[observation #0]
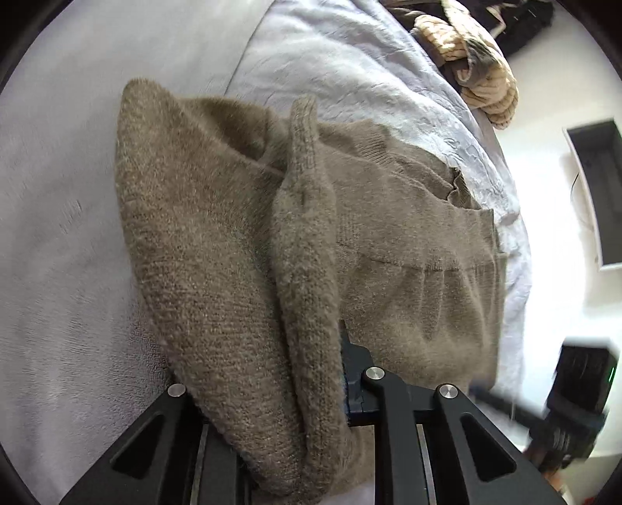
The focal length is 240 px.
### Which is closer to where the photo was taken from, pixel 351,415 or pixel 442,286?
pixel 351,415

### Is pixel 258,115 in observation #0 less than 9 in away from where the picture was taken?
yep

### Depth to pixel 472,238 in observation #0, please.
8.5 in

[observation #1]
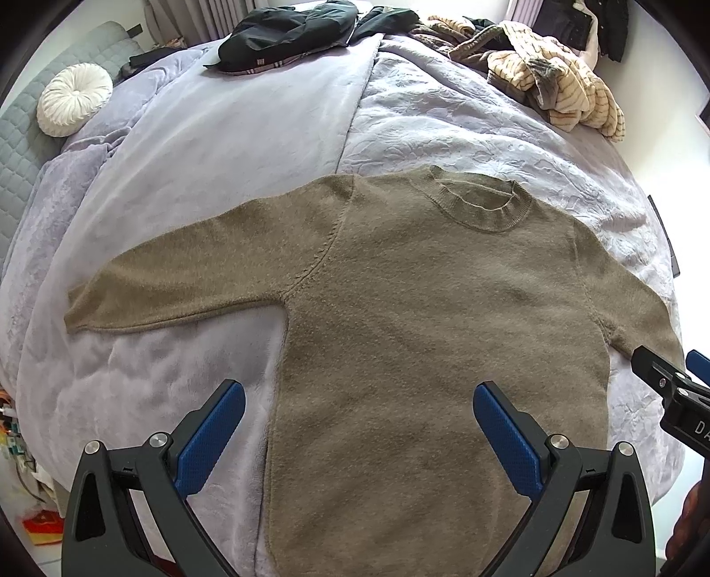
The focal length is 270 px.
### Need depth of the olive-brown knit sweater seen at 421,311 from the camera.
11.5 in

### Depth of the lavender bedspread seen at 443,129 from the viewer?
15.1 in

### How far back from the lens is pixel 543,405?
9.8 in

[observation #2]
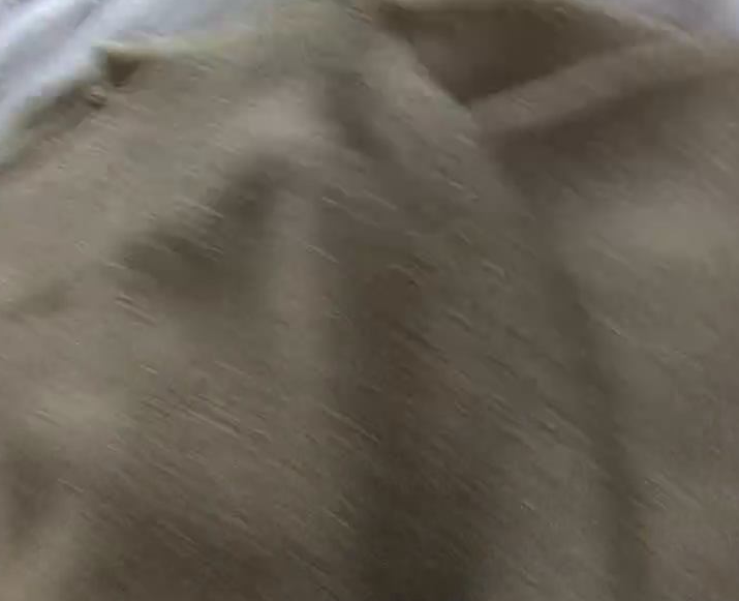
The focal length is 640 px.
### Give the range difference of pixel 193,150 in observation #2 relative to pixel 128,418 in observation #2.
1.4 in

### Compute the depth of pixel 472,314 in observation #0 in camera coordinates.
6.9 in

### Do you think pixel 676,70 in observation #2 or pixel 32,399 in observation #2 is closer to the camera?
pixel 676,70 in observation #2

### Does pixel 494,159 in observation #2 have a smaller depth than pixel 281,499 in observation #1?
yep

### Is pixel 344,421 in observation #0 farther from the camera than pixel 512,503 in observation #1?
nope

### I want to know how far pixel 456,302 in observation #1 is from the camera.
11.6 in

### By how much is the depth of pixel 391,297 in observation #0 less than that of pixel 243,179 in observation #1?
7.9 in

